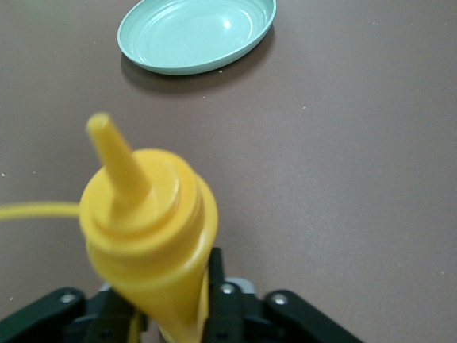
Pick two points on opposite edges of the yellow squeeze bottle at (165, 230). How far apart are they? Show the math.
Actual span ≈ 4.4 cm
Edges: (80, 222), (215, 235)
Span in the image = √((215 - 80)² + (235 - 222)²) = 136 px
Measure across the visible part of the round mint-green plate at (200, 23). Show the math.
Actual span ≈ 19.2 cm
Edges: (120, 48), (275, 1)
Span in the image = √((275 - 120)² + (48 - 1)²) = 162 px
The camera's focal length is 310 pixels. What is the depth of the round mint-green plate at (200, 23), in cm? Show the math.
Depth = focal length · actual span / span in the image = 310 · 19.2 / 162 = 36.7 cm
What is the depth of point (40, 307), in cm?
10.5
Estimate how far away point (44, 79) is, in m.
0.408
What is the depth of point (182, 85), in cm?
34.5
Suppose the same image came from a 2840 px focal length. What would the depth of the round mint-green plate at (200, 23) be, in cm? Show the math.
Depth = focal length · actual span / span in the image = 2840 · 19.2 / 162 = 336.6 cm
